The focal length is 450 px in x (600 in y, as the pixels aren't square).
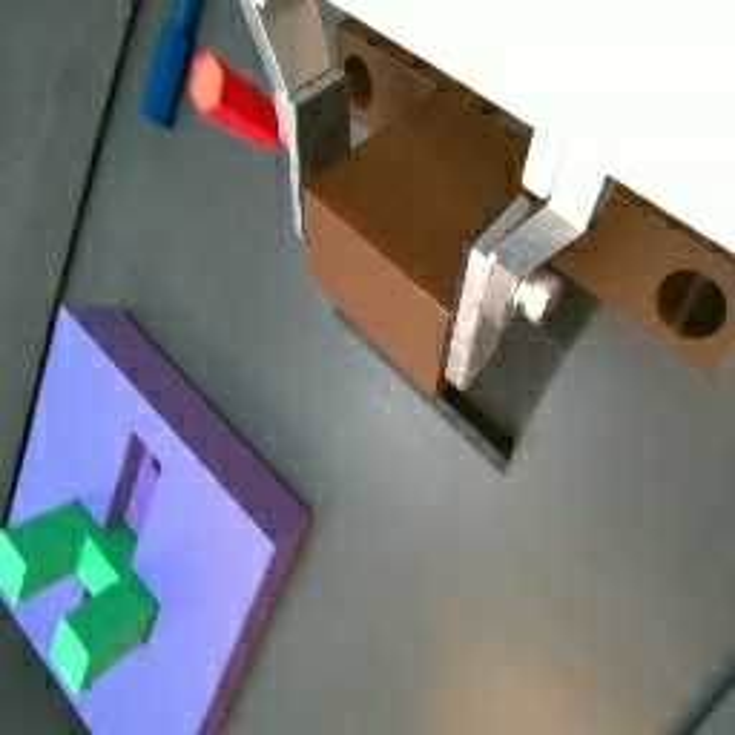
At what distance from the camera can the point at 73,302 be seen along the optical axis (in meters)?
0.43

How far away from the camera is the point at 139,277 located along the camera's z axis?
395 mm

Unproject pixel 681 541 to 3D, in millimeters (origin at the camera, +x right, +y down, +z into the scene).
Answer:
(183, 73, 253)

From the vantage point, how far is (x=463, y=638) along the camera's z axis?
1.003 ft

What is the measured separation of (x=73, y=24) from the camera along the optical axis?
358mm

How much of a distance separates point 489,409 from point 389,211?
0.16 meters

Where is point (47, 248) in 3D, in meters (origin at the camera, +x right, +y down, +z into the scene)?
(-0.287, -0.085, 0.410)

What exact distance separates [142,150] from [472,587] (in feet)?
1.22

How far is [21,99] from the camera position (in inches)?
14.33

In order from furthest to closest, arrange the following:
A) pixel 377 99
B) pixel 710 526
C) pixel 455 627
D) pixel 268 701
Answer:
1. pixel 268 701
2. pixel 455 627
3. pixel 710 526
4. pixel 377 99

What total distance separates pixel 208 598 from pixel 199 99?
24.6 centimetres

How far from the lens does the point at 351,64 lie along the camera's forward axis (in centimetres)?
22.8

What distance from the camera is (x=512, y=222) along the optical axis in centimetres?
11.4

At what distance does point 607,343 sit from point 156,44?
0.38 metres

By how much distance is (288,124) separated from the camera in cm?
15.0

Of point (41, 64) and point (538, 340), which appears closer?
point (538, 340)

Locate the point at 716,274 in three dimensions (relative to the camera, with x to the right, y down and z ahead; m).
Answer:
(0.116, -0.024, 0.145)

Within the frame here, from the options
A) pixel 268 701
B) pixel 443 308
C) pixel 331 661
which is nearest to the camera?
pixel 443 308

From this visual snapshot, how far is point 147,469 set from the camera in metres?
0.36

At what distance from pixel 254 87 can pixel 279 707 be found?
1.147 feet

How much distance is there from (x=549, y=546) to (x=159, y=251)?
348 millimetres

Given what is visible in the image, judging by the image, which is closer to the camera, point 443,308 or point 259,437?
point 443,308

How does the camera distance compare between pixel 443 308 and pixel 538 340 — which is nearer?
pixel 443 308
